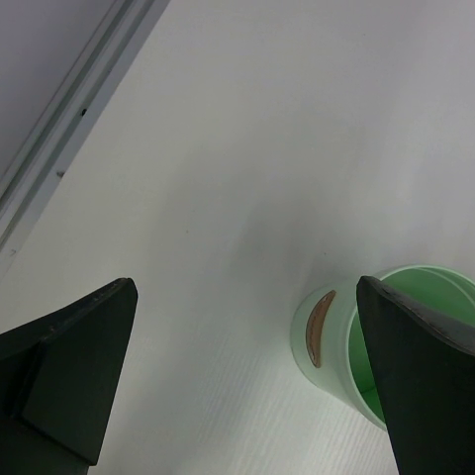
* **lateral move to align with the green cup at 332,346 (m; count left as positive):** -0.056
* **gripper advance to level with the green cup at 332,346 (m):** 0.025
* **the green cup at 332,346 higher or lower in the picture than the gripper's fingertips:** lower
